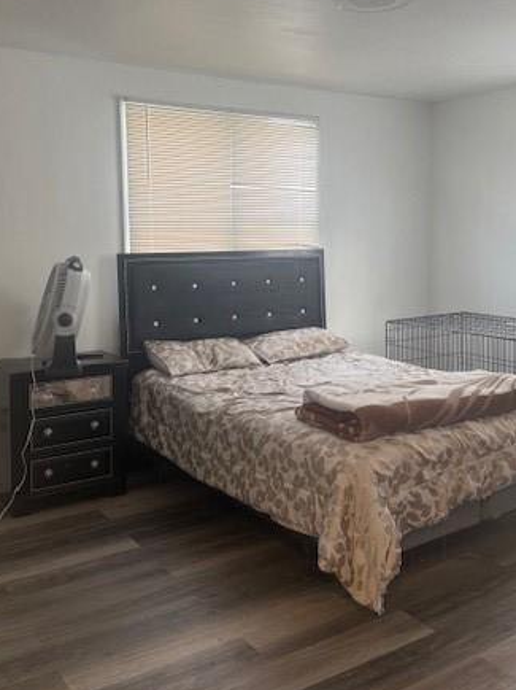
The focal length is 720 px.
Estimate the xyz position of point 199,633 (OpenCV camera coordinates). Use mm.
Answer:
(-206, 1009, 2638)

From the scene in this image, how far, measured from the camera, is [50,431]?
3729mm

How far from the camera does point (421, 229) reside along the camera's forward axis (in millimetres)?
5648

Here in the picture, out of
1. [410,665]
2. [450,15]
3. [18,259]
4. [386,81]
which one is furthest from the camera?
[386,81]

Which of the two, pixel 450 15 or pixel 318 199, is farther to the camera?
pixel 318 199

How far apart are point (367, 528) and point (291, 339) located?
81.8 inches

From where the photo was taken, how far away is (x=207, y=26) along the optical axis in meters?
3.35

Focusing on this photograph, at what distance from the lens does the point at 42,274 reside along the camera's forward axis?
4.04 m

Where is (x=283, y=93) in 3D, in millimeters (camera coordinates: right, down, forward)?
(173, -1726, 4786)

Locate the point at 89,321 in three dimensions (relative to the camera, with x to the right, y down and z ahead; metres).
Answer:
(-0.99, -0.14, 4.24)

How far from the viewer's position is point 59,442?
3.78 metres

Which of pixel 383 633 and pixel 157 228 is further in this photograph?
pixel 157 228

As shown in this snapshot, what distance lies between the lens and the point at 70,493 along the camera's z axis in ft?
12.7

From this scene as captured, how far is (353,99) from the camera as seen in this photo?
512 centimetres

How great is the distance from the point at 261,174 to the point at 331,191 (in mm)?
614

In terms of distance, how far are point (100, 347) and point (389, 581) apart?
230cm

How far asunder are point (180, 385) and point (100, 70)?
6.20 ft

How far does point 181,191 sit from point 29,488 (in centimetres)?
197

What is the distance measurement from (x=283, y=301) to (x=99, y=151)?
5.07ft

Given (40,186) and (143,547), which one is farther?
(40,186)

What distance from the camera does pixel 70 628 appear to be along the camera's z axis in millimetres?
2686

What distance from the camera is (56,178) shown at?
158 inches

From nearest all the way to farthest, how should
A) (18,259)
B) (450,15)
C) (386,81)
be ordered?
(450,15), (18,259), (386,81)
